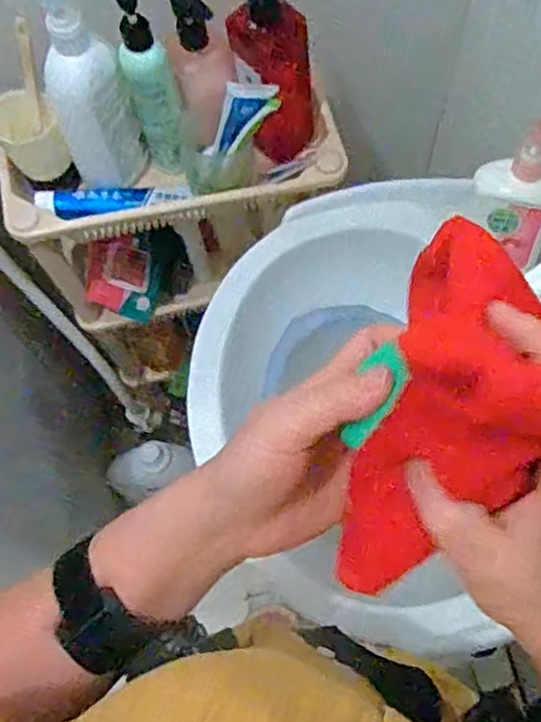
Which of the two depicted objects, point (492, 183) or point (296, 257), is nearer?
point (492, 183)

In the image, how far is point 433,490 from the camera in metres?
0.250

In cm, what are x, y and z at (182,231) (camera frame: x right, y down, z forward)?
(-12.1, -18.4, 98.0)

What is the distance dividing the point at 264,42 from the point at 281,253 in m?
0.219

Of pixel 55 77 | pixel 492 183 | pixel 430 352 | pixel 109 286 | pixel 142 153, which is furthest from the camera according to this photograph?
pixel 109 286

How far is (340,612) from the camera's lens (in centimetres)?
60.2

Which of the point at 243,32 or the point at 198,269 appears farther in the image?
the point at 198,269

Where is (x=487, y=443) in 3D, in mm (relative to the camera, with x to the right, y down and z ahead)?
(82, 31, 240)

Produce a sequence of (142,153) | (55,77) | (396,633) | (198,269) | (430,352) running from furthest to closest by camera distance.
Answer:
1. (198,269)
2. (142,153)
3. (55,77)
4. (396,633)
5. (430,352)

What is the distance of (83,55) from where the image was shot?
70.4 cm

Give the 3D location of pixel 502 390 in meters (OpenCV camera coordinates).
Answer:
(0.086, 0.011, 0.234)

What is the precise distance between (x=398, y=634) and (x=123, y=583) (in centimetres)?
37.0

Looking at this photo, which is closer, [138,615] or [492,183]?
[138,615]

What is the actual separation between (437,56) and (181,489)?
87.6cm

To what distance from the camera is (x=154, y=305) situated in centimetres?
98.5

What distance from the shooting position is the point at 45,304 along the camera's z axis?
0.947 metres

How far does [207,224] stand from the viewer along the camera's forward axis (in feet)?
3.298

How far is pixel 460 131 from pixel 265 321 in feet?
1.638

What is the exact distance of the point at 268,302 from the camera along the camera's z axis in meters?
0.776

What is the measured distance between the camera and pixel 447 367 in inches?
9.35

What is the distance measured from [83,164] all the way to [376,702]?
2.243 feet

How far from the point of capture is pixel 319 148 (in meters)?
0.807

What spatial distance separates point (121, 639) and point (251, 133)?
0.564 metres
